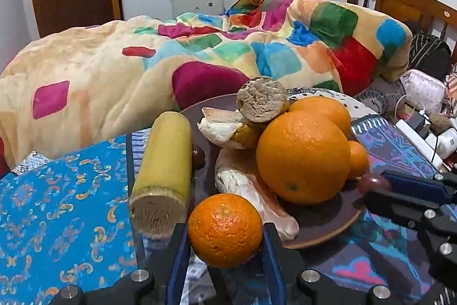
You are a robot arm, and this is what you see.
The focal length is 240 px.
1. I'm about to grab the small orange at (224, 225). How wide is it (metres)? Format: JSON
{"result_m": 0.035}
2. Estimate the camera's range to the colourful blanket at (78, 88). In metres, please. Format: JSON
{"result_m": 0.392}
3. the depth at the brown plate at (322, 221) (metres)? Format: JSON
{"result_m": 0.157}
